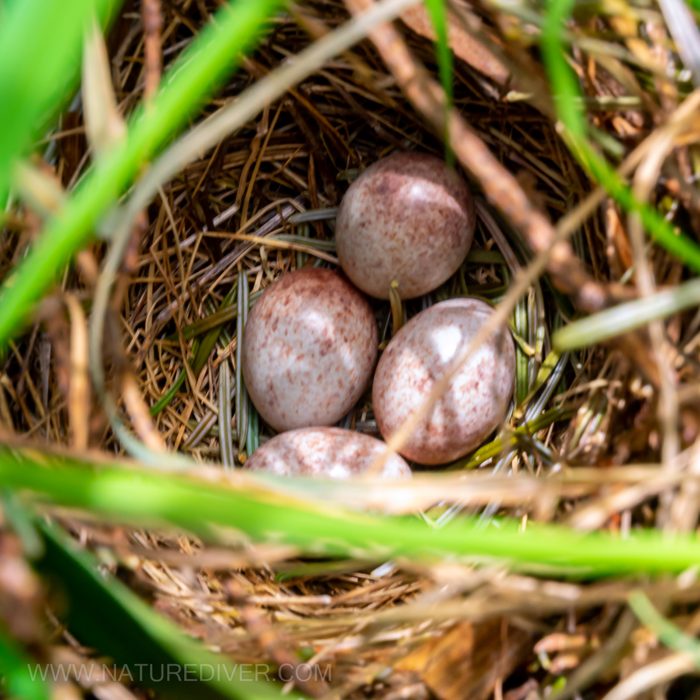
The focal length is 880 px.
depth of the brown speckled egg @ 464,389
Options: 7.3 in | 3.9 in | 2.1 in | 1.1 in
3.9 in
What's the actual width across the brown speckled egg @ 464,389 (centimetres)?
1.5 cm
